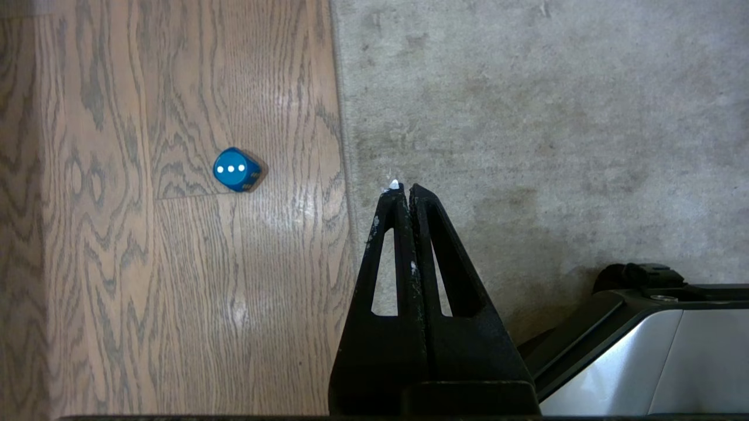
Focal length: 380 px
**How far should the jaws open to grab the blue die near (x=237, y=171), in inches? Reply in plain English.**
Side to side, the width of the blue die near (x=237, y=171) is about 2in.

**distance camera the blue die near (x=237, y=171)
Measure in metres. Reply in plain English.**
The blue die near (x=237, y=171) has a depth from the camera of 0.52m.

